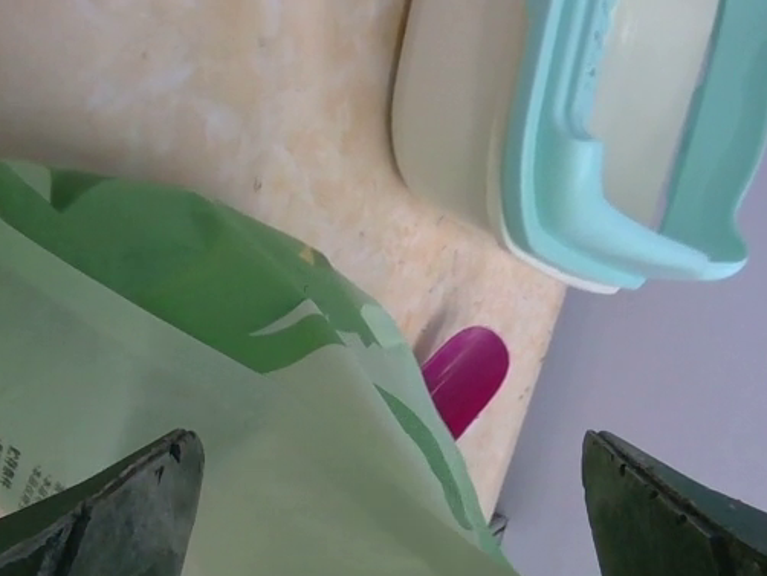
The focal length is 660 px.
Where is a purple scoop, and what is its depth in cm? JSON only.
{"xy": [466, 368], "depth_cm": 53.3}
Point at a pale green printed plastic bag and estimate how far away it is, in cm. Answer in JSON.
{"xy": [110, 315], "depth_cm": 15.4}
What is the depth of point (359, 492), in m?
0.143
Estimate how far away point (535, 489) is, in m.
0.970
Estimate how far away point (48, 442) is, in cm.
16.8
